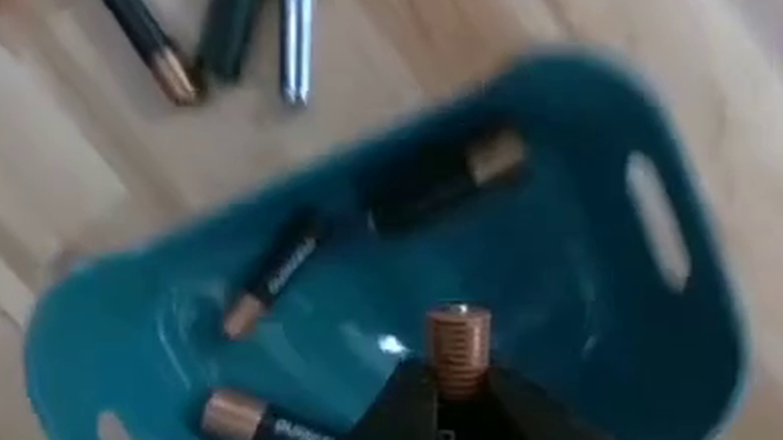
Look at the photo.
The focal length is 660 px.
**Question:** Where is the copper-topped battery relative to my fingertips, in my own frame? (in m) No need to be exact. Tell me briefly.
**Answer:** 0.00m left, 0.01m up and 0.01m back to get there.

